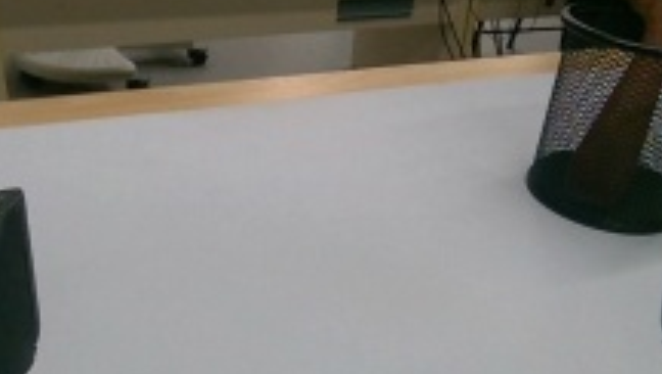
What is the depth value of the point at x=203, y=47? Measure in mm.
2275 mm
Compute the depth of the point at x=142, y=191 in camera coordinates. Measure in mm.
350 mm
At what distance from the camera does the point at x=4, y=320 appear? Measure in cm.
7.9 cm
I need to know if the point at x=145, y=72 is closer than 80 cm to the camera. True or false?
false
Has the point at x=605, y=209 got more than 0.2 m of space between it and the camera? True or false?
true
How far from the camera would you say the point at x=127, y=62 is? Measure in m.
1.944 m
